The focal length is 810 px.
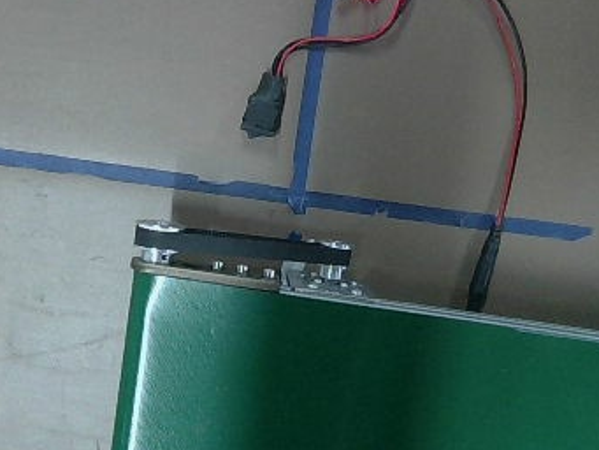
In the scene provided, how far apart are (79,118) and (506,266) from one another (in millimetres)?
281

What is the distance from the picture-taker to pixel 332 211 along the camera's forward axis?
1.673 feet

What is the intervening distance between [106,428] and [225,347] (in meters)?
0.131

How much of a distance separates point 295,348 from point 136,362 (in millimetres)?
88

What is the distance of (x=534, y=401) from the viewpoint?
0.453m

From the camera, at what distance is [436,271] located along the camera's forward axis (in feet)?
1.702

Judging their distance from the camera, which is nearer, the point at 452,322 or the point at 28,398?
the point at 452,322

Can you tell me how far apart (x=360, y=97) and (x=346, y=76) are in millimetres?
15

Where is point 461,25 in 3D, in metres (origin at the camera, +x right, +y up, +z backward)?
(0.097, 0.120, -0.503)

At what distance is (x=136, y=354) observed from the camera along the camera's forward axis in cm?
43.7

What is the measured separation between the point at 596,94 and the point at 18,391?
0.406 metres

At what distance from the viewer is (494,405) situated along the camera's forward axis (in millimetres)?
452

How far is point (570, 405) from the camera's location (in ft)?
1.494

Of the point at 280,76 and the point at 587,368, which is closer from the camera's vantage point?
the point at 587,368

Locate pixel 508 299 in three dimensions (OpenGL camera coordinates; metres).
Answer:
(0.132, -0.048, -0.524)

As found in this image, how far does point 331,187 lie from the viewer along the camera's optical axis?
0.508 m

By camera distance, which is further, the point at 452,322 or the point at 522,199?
the point at 522,199

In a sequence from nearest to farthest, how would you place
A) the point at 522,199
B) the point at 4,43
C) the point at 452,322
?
the point at 452,322
the point at 4,43
the point at 522,199

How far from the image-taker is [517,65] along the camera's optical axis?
0.508 meters

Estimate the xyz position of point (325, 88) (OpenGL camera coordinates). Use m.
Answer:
(0.016, 0.083, -0.502)

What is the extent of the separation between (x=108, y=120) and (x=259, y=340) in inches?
6.59

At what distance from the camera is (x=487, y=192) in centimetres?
51.6

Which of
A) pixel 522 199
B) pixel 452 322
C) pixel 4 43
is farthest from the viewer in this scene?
pixel 522 199
